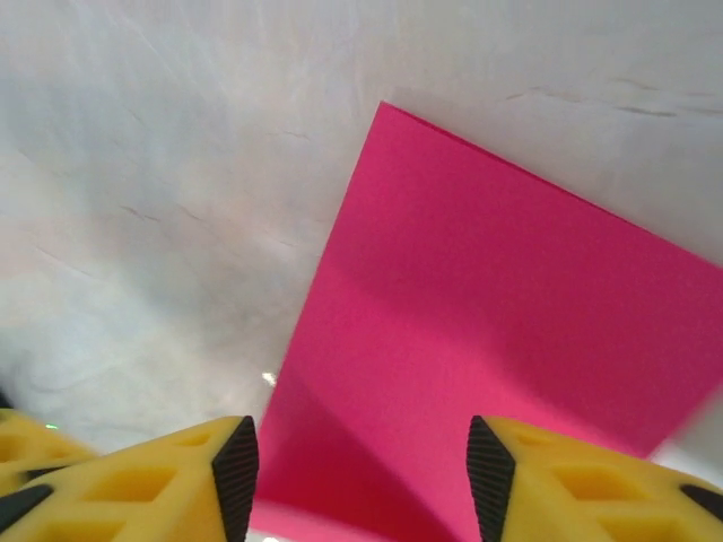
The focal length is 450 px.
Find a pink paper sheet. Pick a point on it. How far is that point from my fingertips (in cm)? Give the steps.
Where the fingertips would meet: at (363, 439), depth ≈ 9.3 cm
Pink paper sheet: at (476, 290), depth ≈ 11.1 cm
Forward = object depth - fingertip depth = 11.1 - 9.3 = 1.8 cm
Right of the fingertips ≈ 2.9 cm
Down from the fingertips ≈ -3.0 cm
Total distance = √(forward² + right² + down²) = √(1.8² + 2.9² + (-3.0)²) = 4.5 cm
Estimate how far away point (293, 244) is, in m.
0.145
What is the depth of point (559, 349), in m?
0.102
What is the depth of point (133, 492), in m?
0.072
